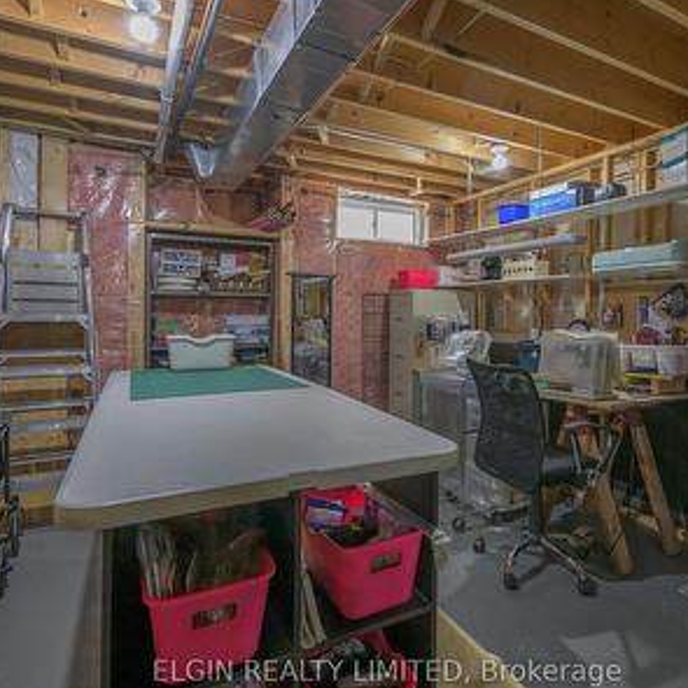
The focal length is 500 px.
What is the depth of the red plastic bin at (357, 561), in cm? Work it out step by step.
Opposite edges: (358, 485), (358, 621)
Real size ~ 31.5 cm
Size in pixels = 621 - 485 = 136 px
Distance = focal length * real size / size in pixels = 500 * 31.5 / 136 = 115.8 cm
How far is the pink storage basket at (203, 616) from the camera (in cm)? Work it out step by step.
Opposite edges: (148, 618), (275, 573)
Real size ~ 26.6 cm
Size in pixels = sqrt((275 - 148)**2 + (618 - 573)**2) = 135 px
Distance = focal length * real size / size in pixels = 500 * 26.6 / 135 = 98.5 cm
